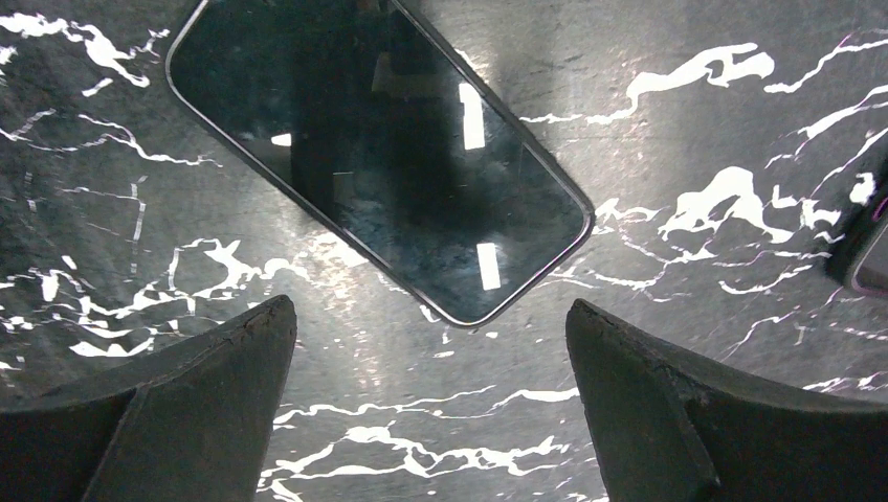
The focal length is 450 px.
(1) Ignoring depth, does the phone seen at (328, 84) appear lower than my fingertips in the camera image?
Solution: No.
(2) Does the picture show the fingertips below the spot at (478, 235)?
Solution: Yes.
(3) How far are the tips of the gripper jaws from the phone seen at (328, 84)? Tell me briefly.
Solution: 3.1 in in a straight line.
